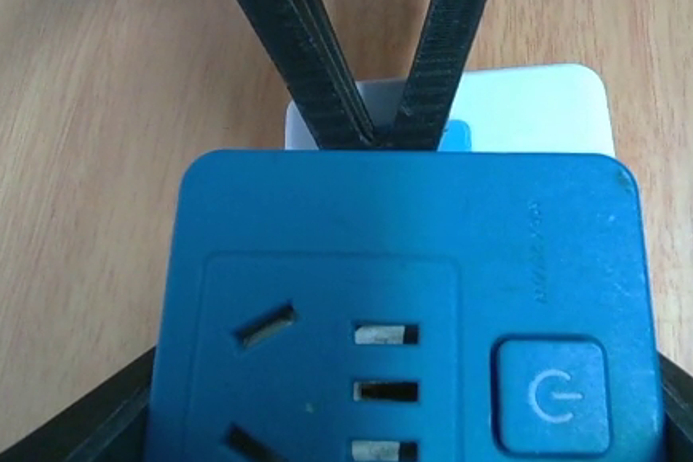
* **the power button breadth (centimeters):** 1.2
* **range to the power button (centimeters):** 6.9
